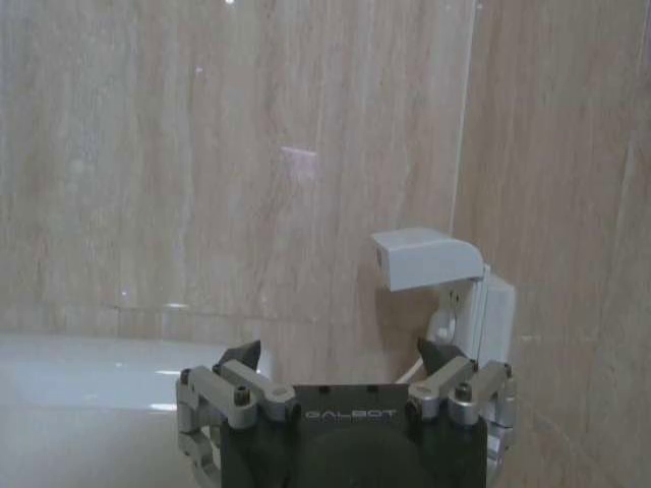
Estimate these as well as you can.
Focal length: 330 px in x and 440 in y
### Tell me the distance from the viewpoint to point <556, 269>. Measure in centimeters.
33.1 cm

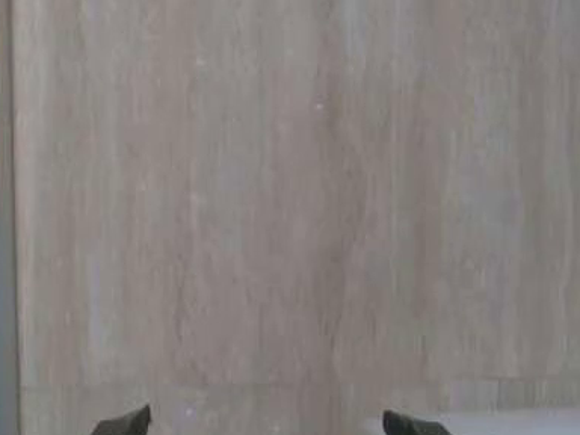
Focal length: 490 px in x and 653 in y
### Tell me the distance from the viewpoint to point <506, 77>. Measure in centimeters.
60.9 cm

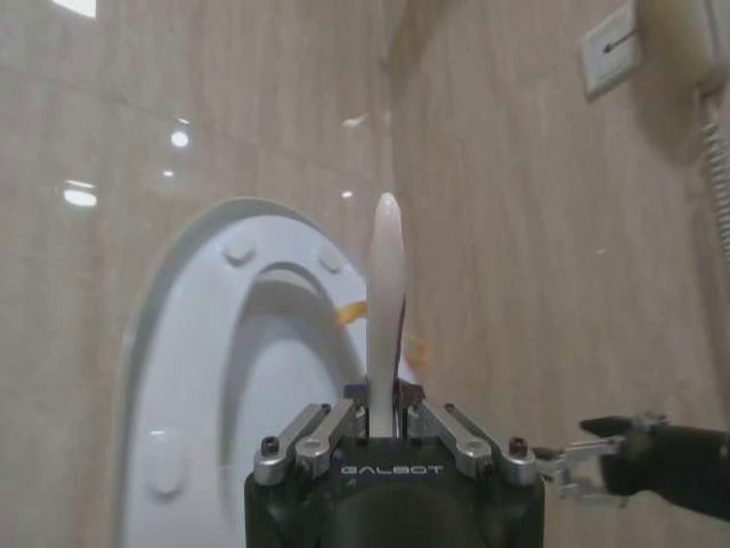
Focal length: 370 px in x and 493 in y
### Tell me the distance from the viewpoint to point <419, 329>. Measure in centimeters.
101.4 cm

